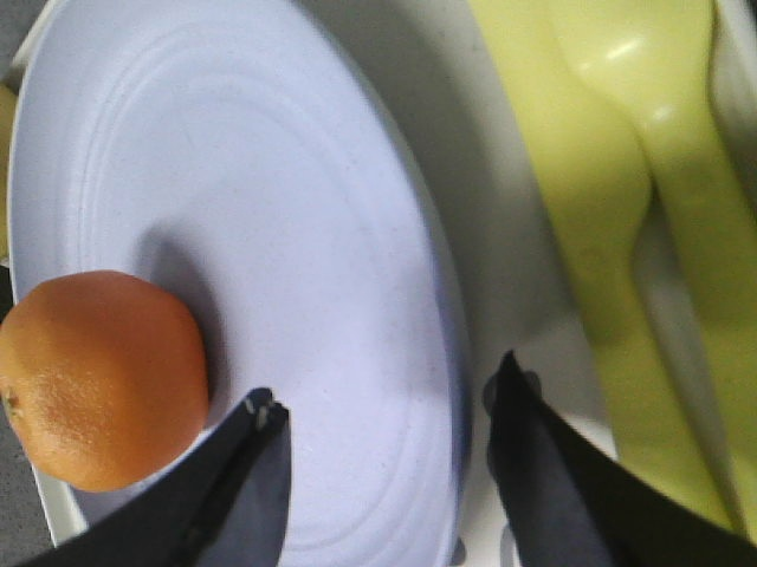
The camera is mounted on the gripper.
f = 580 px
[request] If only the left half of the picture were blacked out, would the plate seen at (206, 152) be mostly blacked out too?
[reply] yes
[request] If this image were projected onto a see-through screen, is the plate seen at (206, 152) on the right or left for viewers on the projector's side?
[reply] left
